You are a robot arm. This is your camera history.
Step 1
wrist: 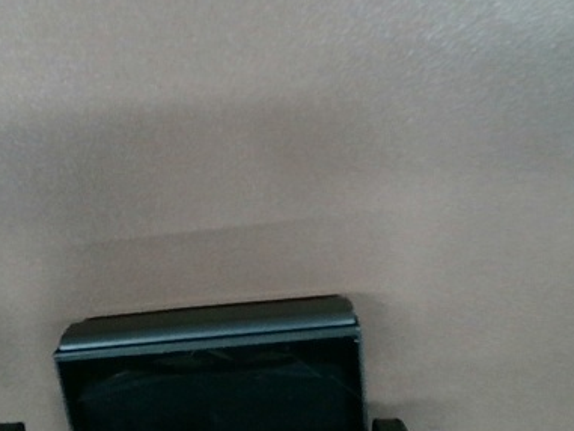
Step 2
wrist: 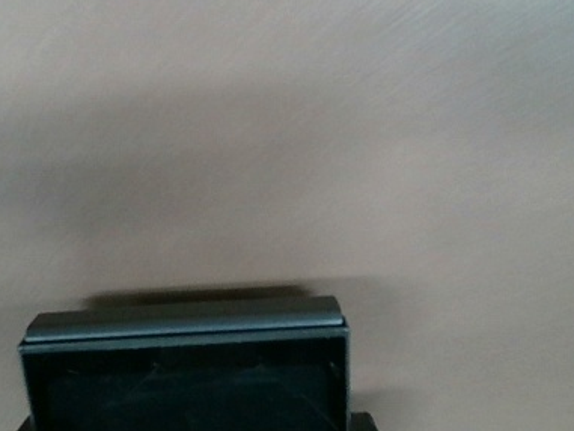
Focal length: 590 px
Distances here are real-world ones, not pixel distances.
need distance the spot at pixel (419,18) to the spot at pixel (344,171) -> 1.5 inches
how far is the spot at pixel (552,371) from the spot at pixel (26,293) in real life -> 5.5 inches
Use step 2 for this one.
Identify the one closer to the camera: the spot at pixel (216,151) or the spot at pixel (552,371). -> the spot at pixel (216,151)
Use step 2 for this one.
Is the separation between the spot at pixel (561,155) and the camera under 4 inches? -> nope
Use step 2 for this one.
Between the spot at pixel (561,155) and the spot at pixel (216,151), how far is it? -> 3.3 inches
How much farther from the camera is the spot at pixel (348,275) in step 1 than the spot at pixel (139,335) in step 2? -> 0.8 inches
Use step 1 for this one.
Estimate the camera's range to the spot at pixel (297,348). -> 5.3 inches
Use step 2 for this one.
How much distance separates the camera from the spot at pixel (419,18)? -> 5.3 inches
